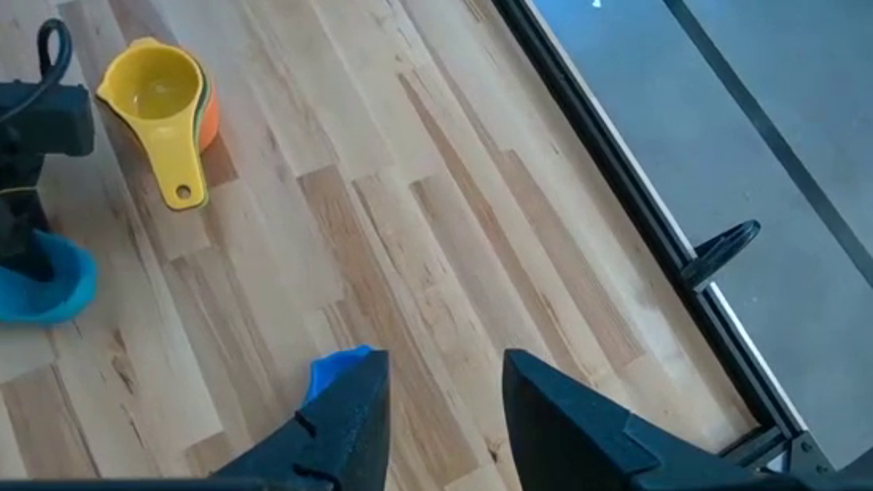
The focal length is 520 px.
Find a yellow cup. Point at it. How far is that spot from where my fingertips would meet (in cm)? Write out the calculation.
Where the fingertips would meet: pixel (454, 372), depth ≈ 10.9 cm
Yellow cup: pixel (151, 89), depth ≈ 42.9 cm
Forward = object depth − fingertip depth = 42.9 − 10.9 = 32.0 cm
Right of the fingertips ≈ -22.1 cm
Down from the fingertips ≈ -18.1 cm
Total distance = √(forward² + right² + down²) = √(32.0² + (-22.1)² + (-18.1)²) = 42.9 cm
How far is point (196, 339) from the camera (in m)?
0.408
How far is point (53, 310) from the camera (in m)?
0.378
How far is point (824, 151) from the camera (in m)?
1.678
